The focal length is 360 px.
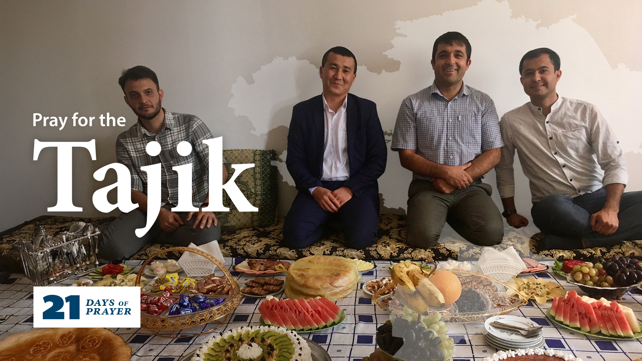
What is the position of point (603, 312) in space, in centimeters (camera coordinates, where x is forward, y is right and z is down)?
(108, 84, 39)

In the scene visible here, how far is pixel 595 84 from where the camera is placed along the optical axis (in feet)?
6.82

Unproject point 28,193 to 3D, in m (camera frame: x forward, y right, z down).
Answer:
(2.44, -1.96, 0.08)

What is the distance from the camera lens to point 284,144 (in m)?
2.48

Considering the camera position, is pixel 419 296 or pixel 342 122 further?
pixel 342 122

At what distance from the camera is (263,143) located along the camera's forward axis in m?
2.48

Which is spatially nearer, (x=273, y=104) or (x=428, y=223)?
(x=428, y=223)

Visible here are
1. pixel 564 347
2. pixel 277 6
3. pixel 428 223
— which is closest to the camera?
pixel 564 347

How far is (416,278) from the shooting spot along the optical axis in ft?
3.58

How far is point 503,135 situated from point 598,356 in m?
1.46

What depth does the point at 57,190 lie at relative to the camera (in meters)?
2.47

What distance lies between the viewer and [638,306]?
1251 mm

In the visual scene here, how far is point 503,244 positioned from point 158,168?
2.04 meters

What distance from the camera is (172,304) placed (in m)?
1.14

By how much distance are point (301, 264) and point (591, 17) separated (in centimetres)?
212

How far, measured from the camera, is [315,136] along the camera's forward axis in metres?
2.22

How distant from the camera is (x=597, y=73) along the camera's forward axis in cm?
207

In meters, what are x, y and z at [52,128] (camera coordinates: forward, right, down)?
(2.40, -1.76, -0.34)

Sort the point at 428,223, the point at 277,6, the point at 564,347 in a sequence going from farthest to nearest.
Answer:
the point at 277,6 > the point at 428,223 > the point at 564,347

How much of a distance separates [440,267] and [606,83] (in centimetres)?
154

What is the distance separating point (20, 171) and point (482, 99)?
3002mm

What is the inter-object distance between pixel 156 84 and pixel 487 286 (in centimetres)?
220
